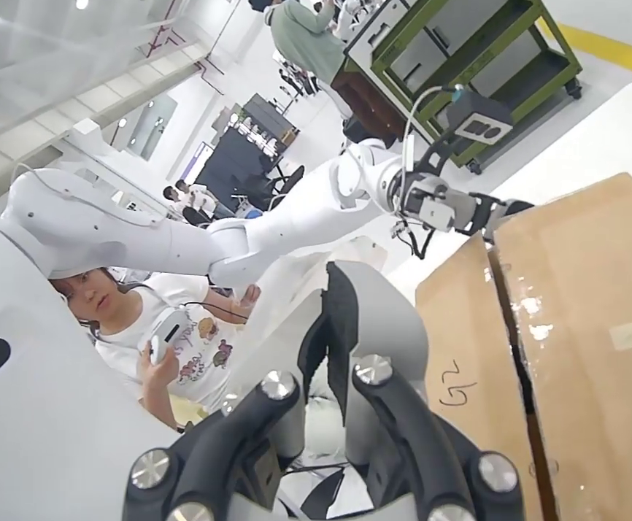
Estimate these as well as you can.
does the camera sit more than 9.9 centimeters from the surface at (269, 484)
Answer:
Nope
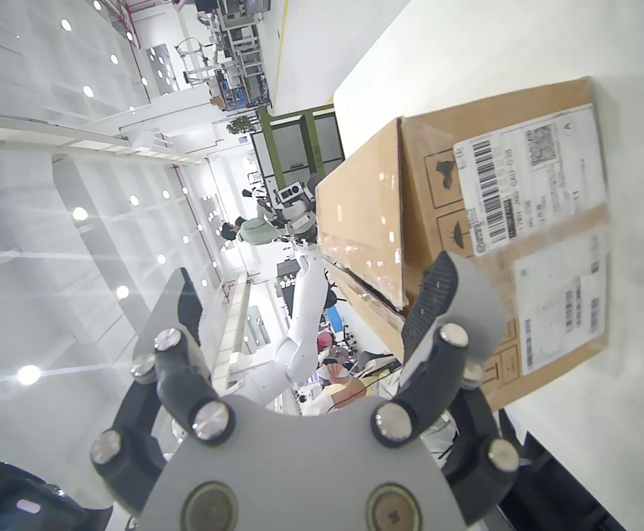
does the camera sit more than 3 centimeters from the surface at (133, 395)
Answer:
Yep
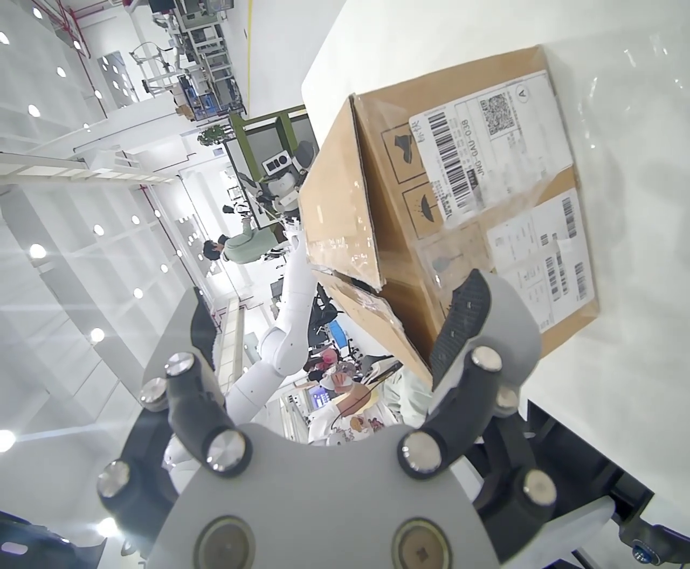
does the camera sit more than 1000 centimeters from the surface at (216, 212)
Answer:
Nope
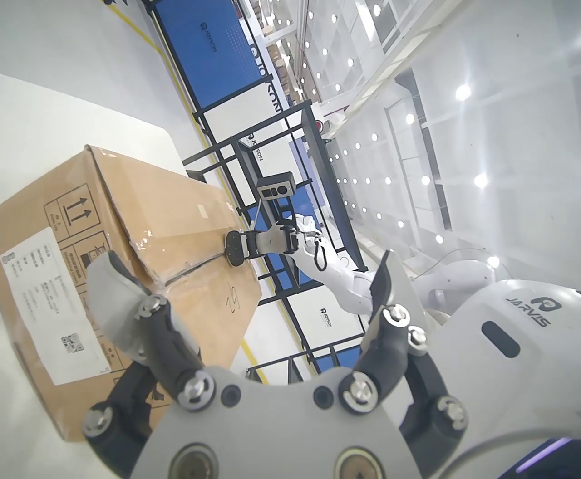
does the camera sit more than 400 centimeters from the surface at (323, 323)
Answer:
Nope
